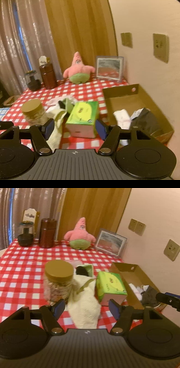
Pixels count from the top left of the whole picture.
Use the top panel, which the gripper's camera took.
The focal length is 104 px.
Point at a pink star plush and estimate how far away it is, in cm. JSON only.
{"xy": [78, 70], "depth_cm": 70.9}
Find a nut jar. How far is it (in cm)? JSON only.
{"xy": [33, 112], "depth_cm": 36.6}
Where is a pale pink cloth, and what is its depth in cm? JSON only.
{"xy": [54, 101], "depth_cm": 60.6}
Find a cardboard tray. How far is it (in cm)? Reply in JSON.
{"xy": [121, 92], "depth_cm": 50.8}
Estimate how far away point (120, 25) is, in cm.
51.1
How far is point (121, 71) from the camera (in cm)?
61.6
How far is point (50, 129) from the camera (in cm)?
11.0
